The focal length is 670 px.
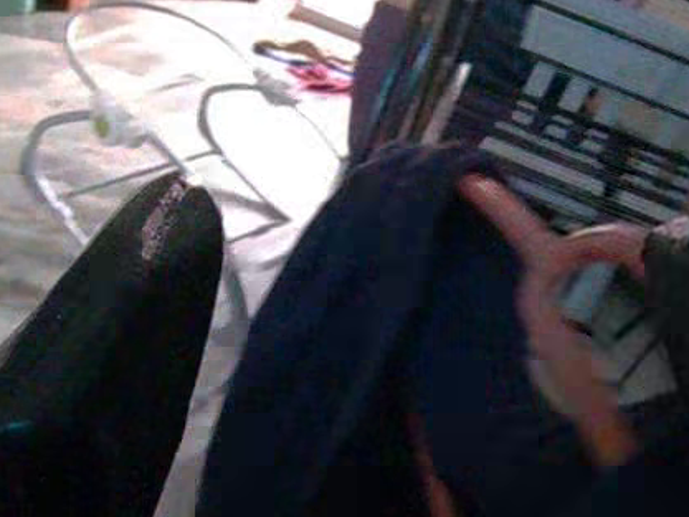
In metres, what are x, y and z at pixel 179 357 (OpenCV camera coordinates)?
(-0.020, 0.012, 0.083)

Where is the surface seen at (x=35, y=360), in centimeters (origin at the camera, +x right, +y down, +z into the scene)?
(-2.8, 0.9, 6.3)

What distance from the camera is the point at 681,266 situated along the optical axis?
8.8cm

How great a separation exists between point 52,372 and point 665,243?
81 millimetres

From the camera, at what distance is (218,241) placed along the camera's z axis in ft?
0.33

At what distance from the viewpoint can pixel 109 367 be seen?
0.07 metres

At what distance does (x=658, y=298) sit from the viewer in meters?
0.09

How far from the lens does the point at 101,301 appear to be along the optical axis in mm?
68

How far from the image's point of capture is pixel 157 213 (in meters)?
0.09

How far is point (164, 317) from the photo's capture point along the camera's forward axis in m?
0.08

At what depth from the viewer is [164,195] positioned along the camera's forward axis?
0.09 meters

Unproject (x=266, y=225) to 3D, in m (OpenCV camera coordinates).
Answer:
(-0.156, -0.069, 1.371)

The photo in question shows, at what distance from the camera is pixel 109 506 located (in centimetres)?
6.8
